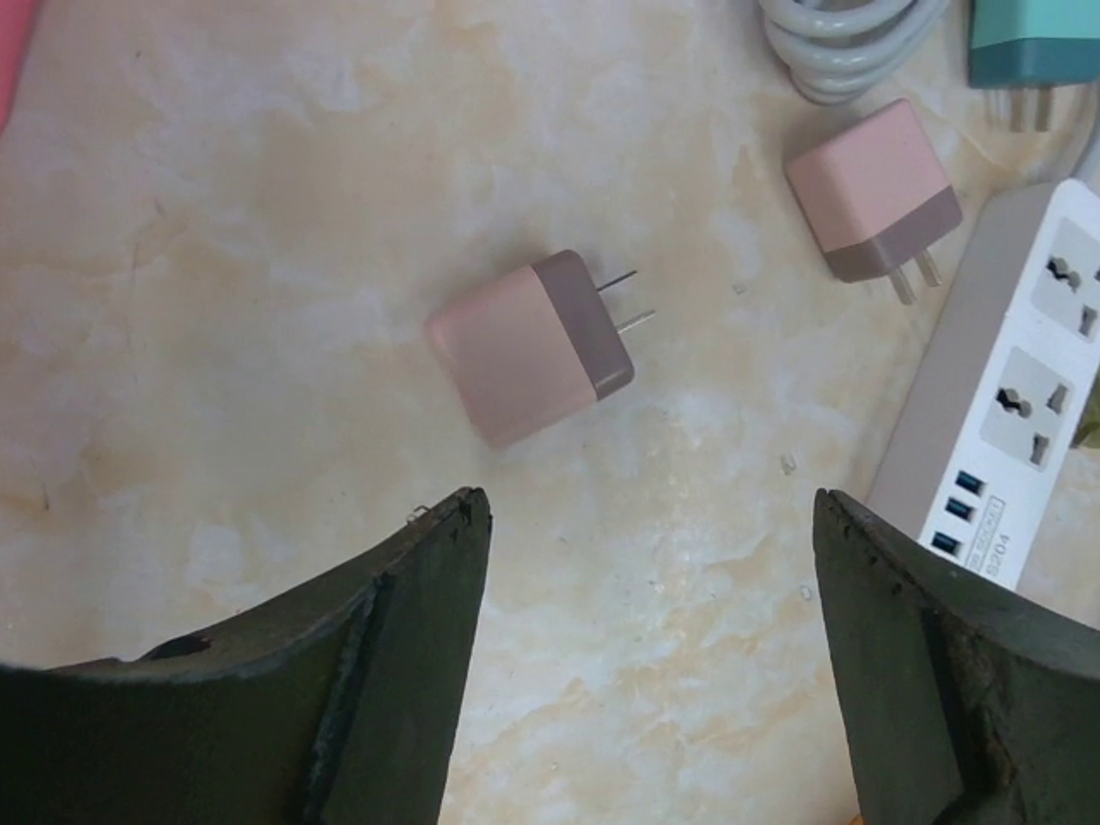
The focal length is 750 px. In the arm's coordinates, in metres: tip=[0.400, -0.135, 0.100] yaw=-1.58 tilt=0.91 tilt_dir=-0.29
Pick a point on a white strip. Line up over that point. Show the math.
White strip: pixel (1009, 387)
Going straight down, the gripper lands at: (559, 473)
Offset right in the image ~ 0.148 m
Offset up in the image ~ 0.026 m
Image right, in the arm's axes = (cos(yaw), sin(yaw)) = (cos(-1.58), sin(-1.58)) = (-0.009, -1.000)
Image up, in the arm's axes = (-sin(yaw), cos(yaw)) = (1.000, -0.009)
Move = offset right * image right + offset up * image up = 0.148 * (-0.009, -1.000) + 0.026 * (1.000, -0.009) = (0.025, -0.148) m
Goal = tip + move = (0.400, -0.135) + (0.025, -0.148) = (0.425, -0.283) m
Length of the move = sqrt(0.025**2 + (-0.148)**2) = 0.150 m
Lined up before moving (within 0.02 m)? 0.150 >= 0.02, so no
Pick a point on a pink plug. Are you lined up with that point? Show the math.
Pink plug: pixel (530, 349)
Going straight down, the gripper lands at: (559, 473)
Offset right in the image ~ -0.014 m
Offset up in the image ~ 0.035 m
Image right, in the arm's axes = (cos(yaw), sin(yaw)) = (cos(-1.58), sin(-1.58)) = (-0.009, -1.000)
Image up, in the arm's axes = (-sin(yaw), cos(yaw)) = (1.000, -0.009)
Move = offset right * image right + offset up * image up = -0.014 * (-0.009, -1.000) + 0.035 * (1.000, -0.009) = (0.035, 0.014) m
Goal = tip + move = (0.400, -0.135) + (0.035, 0.014) = (0.435, -0.121) m
Length of the move = sqrt(0.035**2 + 0.014**2) = 0.038 m
Lined up (within 0.02 m)? 0.038 >= 0.02, so no
